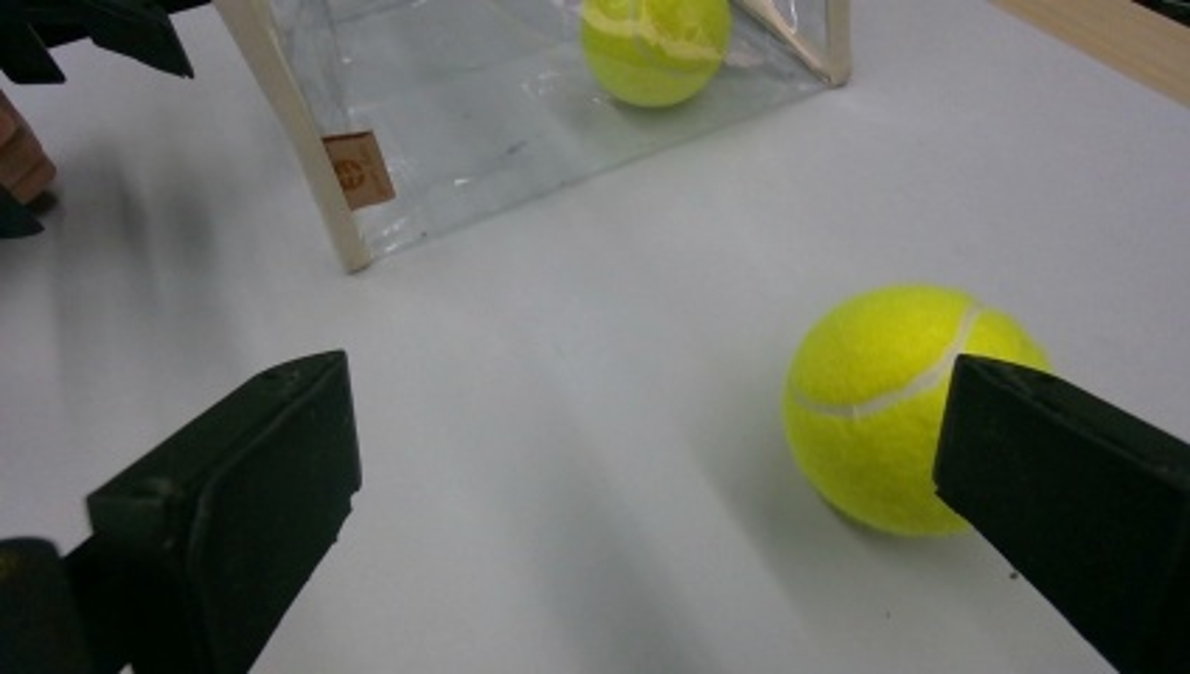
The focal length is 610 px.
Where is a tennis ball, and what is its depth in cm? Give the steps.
Location: (882, 346)
Endpoints: (845, 511), (957, 291)
Apparent size = sqrt((957 - 845)**2 + (511 - 291)**2) = 247 px
True size ~ 6.3 cm
Distance = focal length * true size / apparent size = 610 * 6.3 / 247 = 15.6 cm
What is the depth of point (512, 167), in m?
0.281
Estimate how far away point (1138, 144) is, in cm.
26.1
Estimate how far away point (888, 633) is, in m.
0.166
